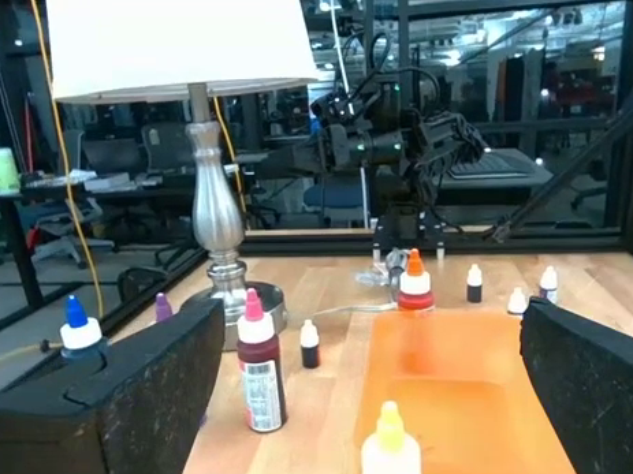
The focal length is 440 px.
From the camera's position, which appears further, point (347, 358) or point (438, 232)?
point (438, 232)

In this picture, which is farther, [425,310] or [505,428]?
[425,310]

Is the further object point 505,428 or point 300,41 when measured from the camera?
point 300,41

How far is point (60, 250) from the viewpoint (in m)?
3.295

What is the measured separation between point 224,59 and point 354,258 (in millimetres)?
437

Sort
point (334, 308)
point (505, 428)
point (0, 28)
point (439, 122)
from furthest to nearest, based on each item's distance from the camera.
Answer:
point (0, 28)
point (439, 122)
point (334, 308)
point (505, 428)

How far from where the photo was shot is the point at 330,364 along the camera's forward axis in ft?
1.468

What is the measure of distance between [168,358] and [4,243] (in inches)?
157.66

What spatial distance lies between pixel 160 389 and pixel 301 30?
447 millimetres

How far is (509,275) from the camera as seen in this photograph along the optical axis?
0.639m

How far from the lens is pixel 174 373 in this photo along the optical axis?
0.079 meters

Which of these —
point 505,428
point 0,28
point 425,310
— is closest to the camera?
point 505,428

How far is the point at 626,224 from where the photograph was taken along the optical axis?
2.271ft

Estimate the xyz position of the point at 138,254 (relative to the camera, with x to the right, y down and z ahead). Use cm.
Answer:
(-131.6, 13.4, 333.5)

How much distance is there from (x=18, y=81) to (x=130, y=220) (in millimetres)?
1177

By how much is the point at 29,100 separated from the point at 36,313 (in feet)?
5.266

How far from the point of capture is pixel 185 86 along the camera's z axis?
41.7 cm

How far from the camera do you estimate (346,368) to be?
0.437 meters

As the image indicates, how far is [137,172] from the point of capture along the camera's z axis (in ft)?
7.965

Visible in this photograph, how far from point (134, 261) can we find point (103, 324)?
2.783 m

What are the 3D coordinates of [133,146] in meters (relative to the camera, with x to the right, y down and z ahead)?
(-0.970, -0.478, 2.390)

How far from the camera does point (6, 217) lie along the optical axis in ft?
8.009

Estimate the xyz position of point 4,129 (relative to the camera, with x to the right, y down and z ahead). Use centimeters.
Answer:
(-223.3, -77.4, 324.9)
